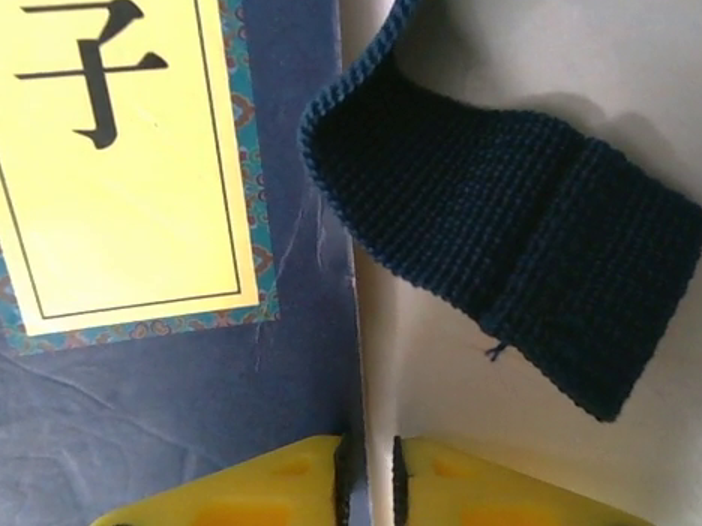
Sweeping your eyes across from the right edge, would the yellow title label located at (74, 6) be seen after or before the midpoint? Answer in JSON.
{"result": "after"}
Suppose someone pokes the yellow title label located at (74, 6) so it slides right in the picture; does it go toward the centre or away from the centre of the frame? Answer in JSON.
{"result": "toward the centre"}
